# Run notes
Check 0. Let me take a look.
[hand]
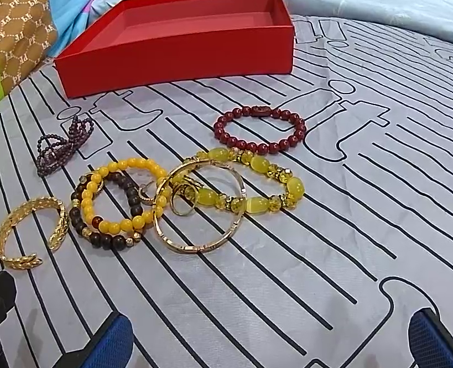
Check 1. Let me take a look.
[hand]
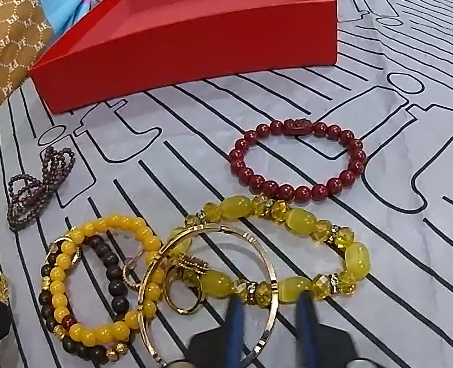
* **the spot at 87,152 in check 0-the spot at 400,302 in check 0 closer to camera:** spot at 400,302 in check 0
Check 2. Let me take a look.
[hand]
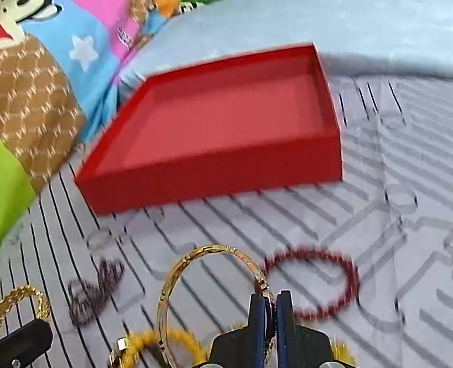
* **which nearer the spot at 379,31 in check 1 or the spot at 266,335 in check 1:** spot at 266,335 in check 1
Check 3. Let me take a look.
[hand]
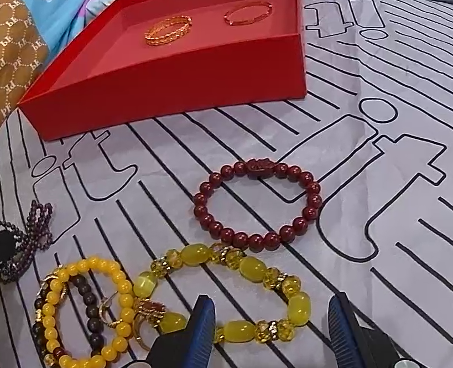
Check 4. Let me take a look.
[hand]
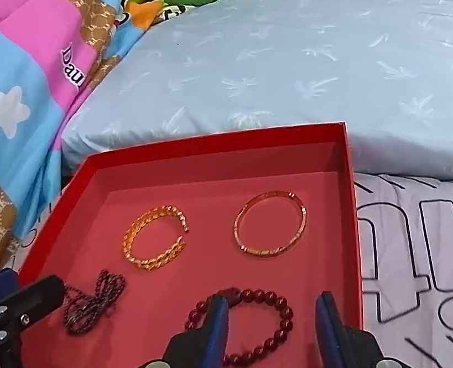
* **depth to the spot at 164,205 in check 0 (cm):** 20.9
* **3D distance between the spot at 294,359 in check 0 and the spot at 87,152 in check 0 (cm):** 22.0
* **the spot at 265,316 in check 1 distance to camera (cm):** 12.4
